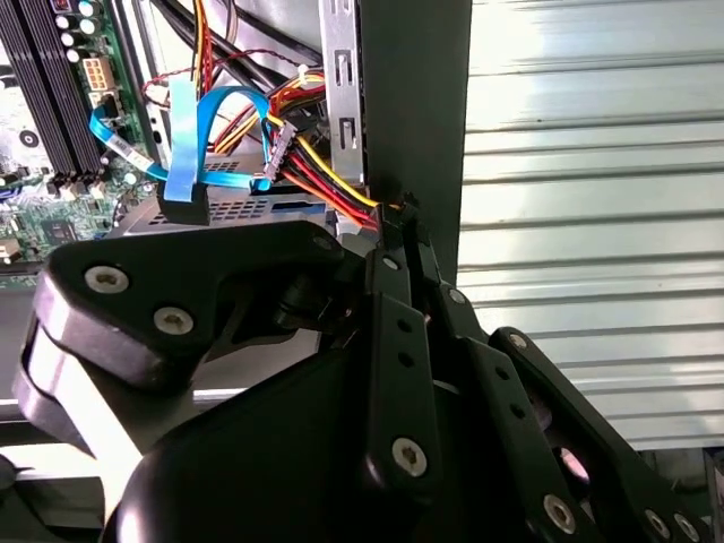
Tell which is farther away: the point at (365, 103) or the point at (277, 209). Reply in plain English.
The point at (277, 209) lies farther out.
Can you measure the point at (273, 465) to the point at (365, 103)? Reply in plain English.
roughly 12.9 cm
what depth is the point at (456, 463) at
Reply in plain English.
It's about 7.8 cm away.
